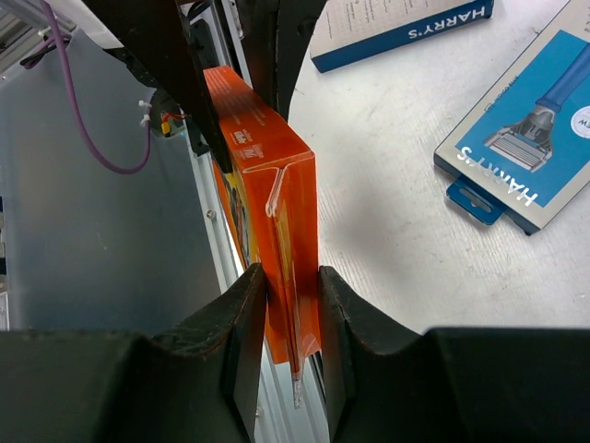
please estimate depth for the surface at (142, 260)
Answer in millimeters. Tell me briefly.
The surface at (142, 260) lies at roughly 508 mm from the camera.
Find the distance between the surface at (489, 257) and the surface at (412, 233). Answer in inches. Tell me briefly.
As the crow flies, the surface at (489, 257) to the surface at (412, 233) is 2.9 in.
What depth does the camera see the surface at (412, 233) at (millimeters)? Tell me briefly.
The surface at (412, 233) sits 369 mm from the camera.
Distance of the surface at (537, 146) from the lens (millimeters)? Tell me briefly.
The range from the camera to the surface at (537, 146) is 307 mm.
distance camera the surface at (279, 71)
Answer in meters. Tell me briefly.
The surface at (279, 71) is at a depth of 0.142 m.
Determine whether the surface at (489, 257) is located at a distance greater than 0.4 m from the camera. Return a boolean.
False
